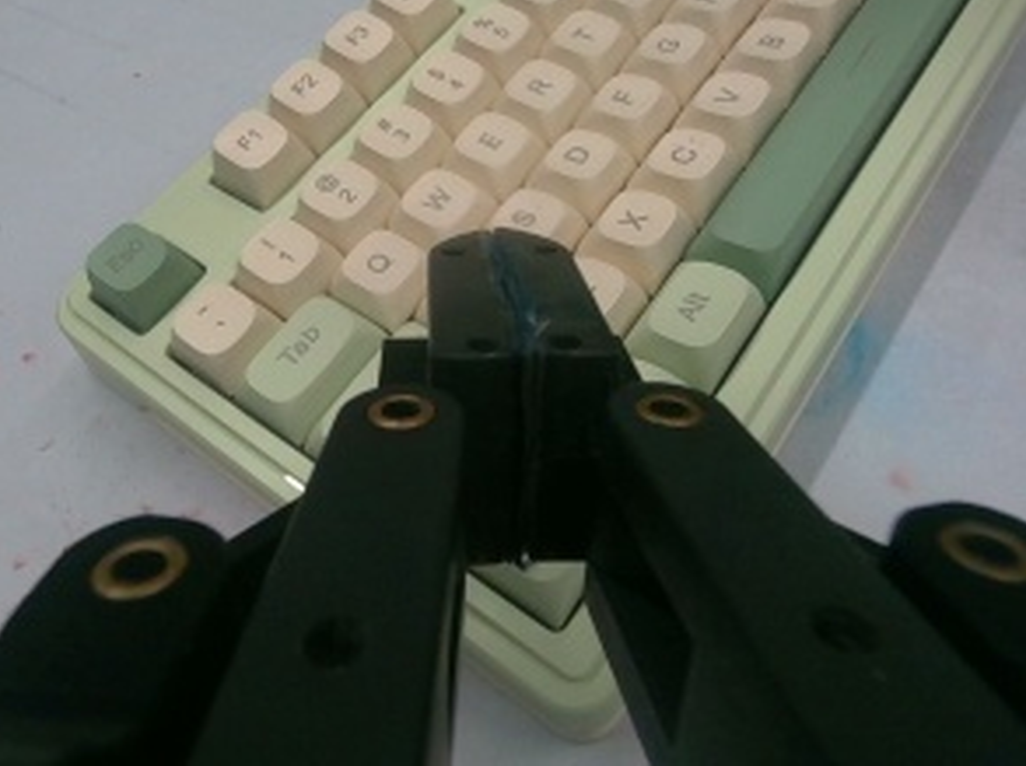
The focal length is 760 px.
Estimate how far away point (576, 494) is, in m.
0.087
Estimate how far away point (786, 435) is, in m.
0.138
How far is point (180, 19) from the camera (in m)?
0.277
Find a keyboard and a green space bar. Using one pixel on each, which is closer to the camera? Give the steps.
Keyboard: pixel (681, 96), depth ~ 16.4 cm
Green space bar: pixel (775, 211), depth ~ 14.2 cm
Depths: 14.2 < 16.4
Closer to the camera: green space bar
